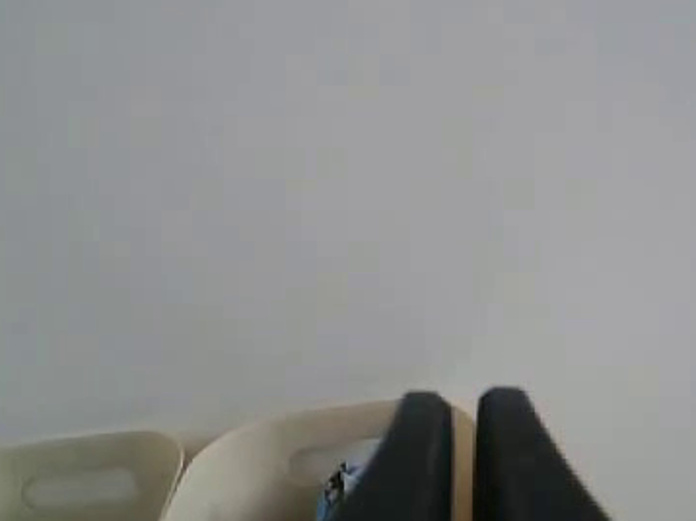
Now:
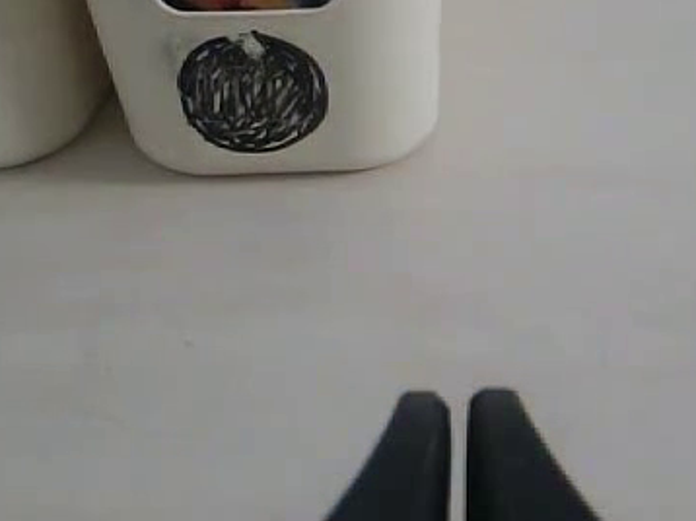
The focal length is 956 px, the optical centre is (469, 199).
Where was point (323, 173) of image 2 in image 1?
out of view
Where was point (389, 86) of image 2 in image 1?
out of view
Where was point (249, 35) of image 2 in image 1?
out of view
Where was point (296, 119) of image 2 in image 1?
out of view
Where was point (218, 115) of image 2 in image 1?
out of view
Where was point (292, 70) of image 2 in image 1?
out of view
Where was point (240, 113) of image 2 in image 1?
out of view
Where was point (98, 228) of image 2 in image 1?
out of view
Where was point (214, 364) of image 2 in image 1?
out of view
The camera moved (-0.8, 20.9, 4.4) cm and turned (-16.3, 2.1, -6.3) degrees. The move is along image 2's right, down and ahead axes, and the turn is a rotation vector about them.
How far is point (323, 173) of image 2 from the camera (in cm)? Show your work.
Same point in image 1: out of view, so can't triangulate
Depth: about 48.1 cm
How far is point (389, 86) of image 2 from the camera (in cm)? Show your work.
Same point in image 1: out of view, so can't triangulate
Depth: about 45.4 cm
